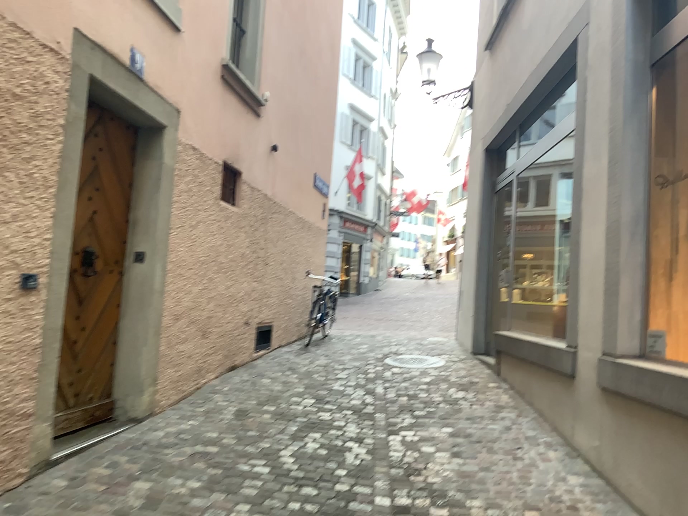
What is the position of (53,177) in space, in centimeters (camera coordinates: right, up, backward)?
(-148, 42, -298)

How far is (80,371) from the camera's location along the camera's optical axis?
3652 mm

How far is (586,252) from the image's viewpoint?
3680 millimetres

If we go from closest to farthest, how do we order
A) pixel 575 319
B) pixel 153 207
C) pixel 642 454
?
pixel 642 454
pixel 575 319
pixel 153 207

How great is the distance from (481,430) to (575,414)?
0.73 meters

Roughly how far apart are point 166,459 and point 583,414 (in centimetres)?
256

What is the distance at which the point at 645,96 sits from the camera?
3416mm

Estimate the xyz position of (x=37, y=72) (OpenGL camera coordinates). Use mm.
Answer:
(-1477, 911, -2816)

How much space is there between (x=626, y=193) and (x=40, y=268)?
325 centimetres

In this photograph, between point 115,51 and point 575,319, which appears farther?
point 575,319

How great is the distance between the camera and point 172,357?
4.50 m

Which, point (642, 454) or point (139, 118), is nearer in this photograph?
point (642, 454)

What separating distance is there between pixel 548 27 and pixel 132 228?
366cm

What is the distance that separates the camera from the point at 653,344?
10.6ft

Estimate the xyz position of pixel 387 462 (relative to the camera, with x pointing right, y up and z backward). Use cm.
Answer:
(30, -127, -358)

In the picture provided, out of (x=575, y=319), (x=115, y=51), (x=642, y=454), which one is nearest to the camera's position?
(x=642, y=454)

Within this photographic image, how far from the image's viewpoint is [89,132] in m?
3.66

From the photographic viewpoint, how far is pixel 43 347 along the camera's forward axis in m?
2.92

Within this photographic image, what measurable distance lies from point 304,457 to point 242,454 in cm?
38

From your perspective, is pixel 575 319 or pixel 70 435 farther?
pixel 575 319

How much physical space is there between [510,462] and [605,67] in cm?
254

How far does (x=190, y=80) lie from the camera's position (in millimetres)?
4609

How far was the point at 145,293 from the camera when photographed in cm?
412
